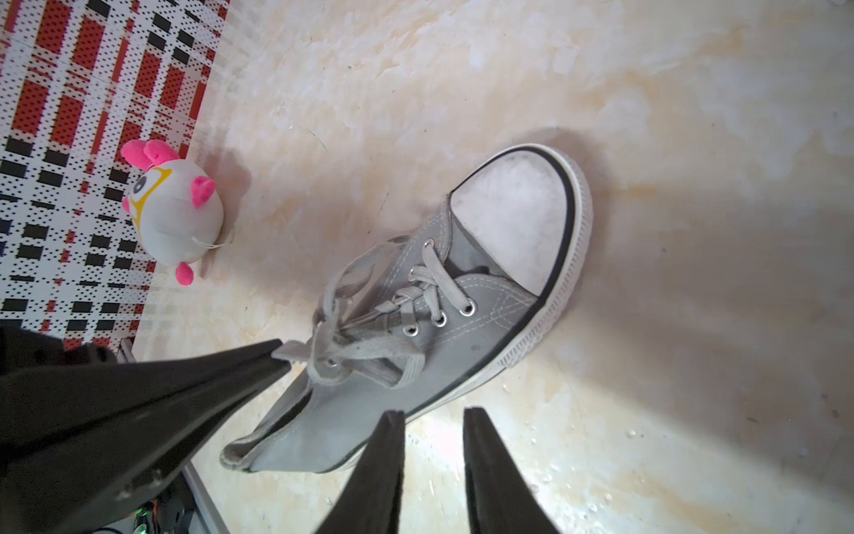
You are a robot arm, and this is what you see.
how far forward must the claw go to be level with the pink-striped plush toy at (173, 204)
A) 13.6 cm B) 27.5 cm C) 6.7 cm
B
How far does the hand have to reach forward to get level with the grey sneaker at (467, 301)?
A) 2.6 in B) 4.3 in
A
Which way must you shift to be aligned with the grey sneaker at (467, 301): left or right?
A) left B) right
B
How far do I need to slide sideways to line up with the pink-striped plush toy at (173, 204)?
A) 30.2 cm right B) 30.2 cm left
B
